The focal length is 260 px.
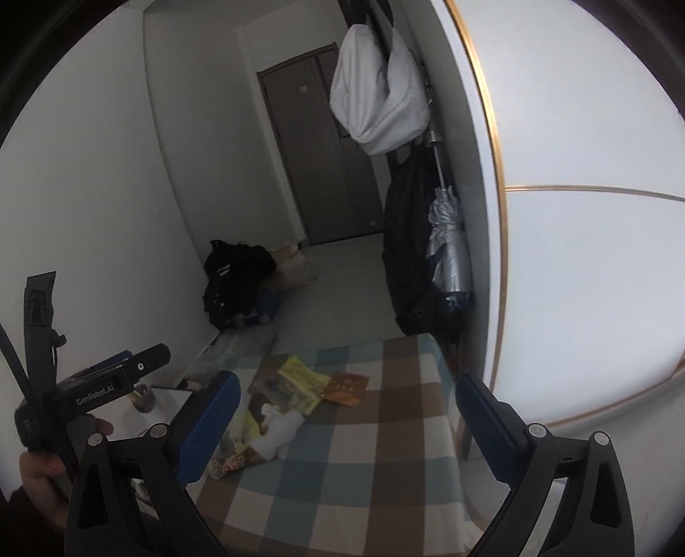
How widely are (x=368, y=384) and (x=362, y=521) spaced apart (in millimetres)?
220

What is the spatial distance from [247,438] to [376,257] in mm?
1782

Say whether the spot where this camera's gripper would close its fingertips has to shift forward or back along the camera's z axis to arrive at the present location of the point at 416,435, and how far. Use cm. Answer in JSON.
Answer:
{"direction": "forward", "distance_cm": 17.3}

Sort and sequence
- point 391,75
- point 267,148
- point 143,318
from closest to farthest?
point 391,75 → point 143,318 → point 267,148

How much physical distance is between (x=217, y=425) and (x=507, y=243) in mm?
346

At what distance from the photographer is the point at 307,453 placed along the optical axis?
12.60 inches

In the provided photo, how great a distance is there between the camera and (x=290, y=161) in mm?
2347

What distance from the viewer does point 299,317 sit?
1510 mm

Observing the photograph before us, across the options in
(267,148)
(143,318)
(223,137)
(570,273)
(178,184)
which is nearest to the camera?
(570,273)

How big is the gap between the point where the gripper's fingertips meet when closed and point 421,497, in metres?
0.226

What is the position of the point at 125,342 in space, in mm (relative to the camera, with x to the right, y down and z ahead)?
(-979, 195, 838)

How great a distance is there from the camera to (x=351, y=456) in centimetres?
30.3

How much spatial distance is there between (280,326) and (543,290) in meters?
1.363

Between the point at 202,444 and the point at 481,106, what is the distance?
0.357 meters

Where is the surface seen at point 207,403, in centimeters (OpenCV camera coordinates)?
(-5.0, 3.7, 7.8)

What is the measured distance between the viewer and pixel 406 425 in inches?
12.67

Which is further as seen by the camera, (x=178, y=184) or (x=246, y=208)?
(x=246, y=208)

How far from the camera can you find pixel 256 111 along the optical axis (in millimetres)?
2008

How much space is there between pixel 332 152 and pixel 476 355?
235.4 cm

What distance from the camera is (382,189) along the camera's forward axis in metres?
2.341

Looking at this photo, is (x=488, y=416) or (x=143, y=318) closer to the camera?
(x=488, y=416)

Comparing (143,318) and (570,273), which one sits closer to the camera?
(570,273)

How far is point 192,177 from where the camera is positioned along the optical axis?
1.307 m

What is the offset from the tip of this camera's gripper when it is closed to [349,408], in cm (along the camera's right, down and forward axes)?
(0.0, 13.1, 24.4)

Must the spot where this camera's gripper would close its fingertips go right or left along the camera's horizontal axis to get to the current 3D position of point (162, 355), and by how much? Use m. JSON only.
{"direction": "left", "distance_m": 0.161}

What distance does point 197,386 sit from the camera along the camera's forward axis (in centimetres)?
93.7

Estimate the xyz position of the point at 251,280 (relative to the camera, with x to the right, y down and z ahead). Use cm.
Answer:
(-52.3, -9.0, 135.0)
